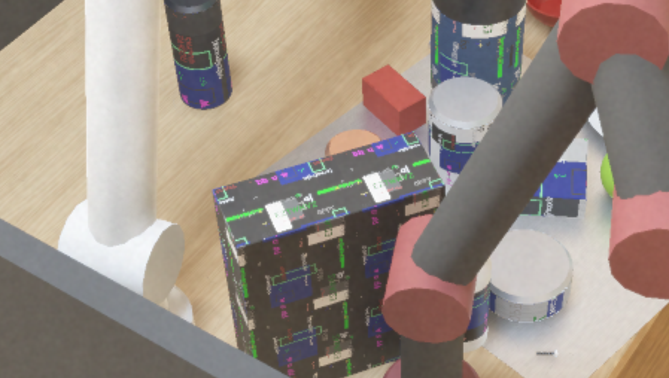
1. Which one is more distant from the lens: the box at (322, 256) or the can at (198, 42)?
the can
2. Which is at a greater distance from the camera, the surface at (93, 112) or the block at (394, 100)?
the block at (394, 100)
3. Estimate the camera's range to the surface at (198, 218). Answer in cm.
~134.9 cm
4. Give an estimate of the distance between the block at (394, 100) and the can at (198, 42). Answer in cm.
~19.5 cm
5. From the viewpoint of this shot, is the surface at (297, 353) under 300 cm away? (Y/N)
Y
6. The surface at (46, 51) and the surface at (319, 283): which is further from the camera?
the surface at (46, 51)
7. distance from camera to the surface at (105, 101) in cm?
~107.0 cm
